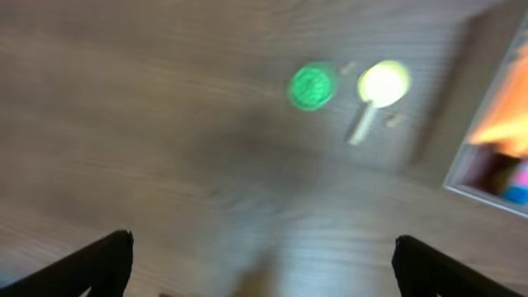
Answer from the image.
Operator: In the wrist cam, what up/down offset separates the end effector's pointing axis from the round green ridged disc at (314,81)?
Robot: Go 4 mm up.
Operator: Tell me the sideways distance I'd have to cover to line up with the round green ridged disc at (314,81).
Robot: Roughly 59 mm to the right.
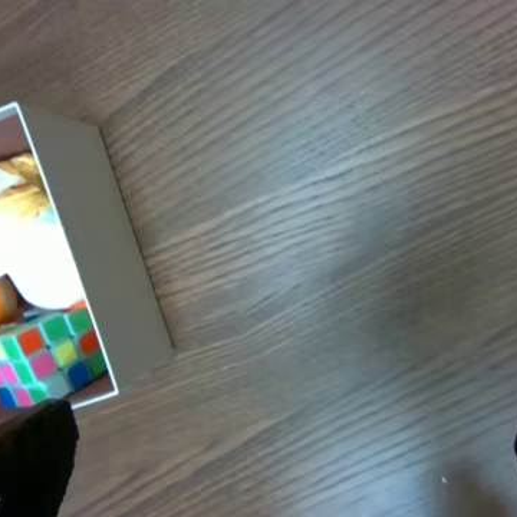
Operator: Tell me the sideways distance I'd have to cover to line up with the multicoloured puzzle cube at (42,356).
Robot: Roughly 174 mm to the left.
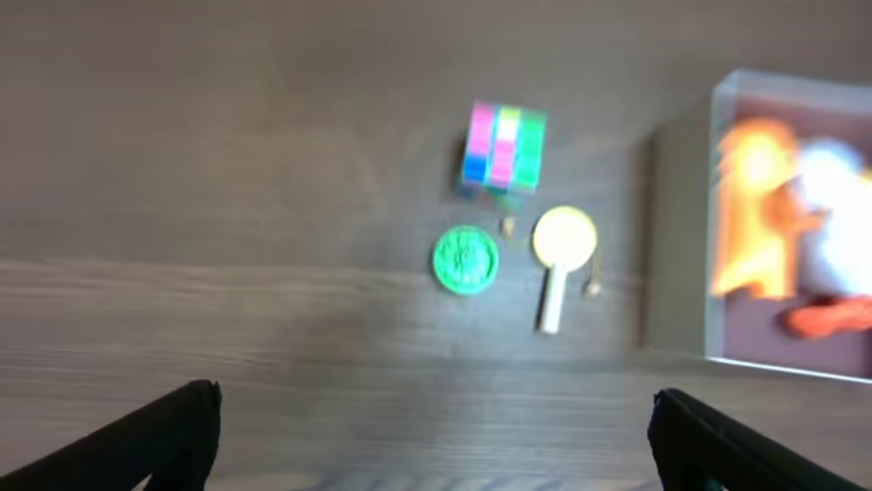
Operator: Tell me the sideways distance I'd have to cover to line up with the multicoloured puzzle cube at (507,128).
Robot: Roughly 52 mm to the right.
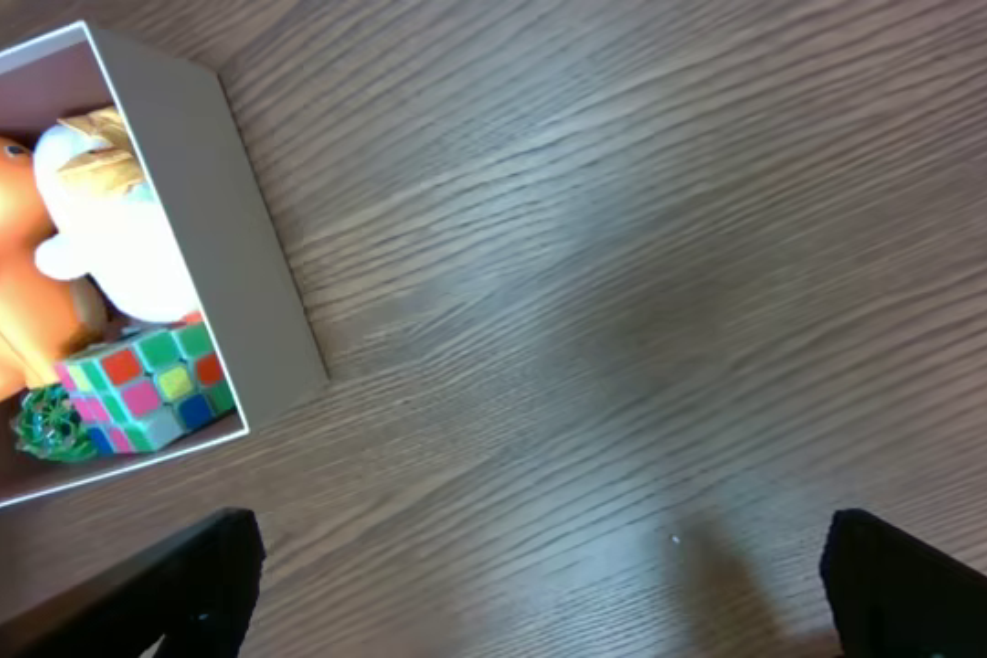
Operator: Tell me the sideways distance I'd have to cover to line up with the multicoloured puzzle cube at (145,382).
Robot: Roughly 202 mm to the left.
